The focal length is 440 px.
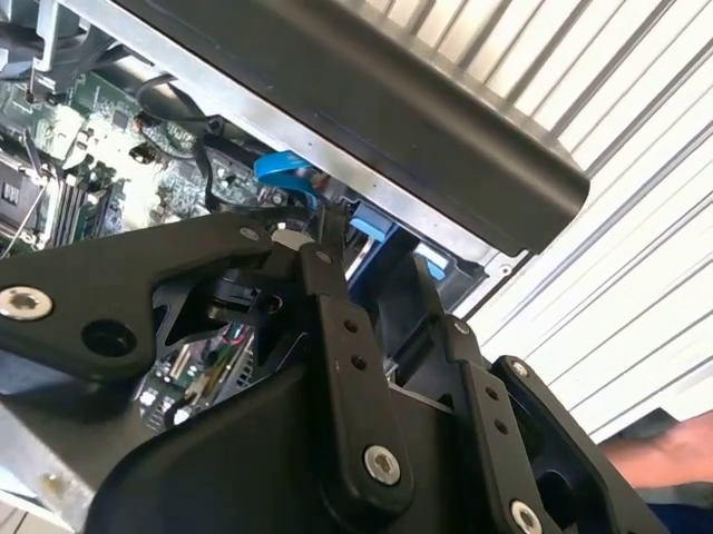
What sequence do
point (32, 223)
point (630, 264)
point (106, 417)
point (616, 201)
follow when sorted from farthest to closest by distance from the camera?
point (32, 223), point (630, 264), point (616, 201), point (106, 417)

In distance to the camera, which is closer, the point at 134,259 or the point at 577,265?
the point at 134,259

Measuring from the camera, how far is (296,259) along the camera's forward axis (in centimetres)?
11.8

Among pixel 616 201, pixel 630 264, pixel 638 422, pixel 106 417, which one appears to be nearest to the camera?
pixel 106 417

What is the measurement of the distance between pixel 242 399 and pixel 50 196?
15.55 inches

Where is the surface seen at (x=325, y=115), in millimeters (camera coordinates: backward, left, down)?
(-153, 10, -52)

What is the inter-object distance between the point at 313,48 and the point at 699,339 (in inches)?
15.28

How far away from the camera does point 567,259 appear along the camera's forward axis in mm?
347

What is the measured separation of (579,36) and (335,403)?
0.949 feet

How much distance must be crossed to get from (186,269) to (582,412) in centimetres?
44.3

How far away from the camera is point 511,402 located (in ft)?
0.357

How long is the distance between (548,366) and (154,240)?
0.394 meters

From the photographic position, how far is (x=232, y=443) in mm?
65

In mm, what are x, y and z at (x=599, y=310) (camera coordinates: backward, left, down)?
(-362, -203, 38)

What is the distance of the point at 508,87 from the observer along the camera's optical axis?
29.0cm

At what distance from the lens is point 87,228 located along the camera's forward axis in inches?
14.57

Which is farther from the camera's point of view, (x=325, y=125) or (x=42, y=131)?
(x=42, y=131)

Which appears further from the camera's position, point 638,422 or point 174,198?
point 638,422

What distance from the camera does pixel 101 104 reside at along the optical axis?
1.074 feet

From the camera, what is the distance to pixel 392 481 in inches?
2.50

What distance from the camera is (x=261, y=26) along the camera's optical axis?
143 millimetres

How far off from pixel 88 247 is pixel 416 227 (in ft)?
0.383

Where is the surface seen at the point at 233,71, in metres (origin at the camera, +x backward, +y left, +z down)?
(-0.152, 0.042, -0.067)
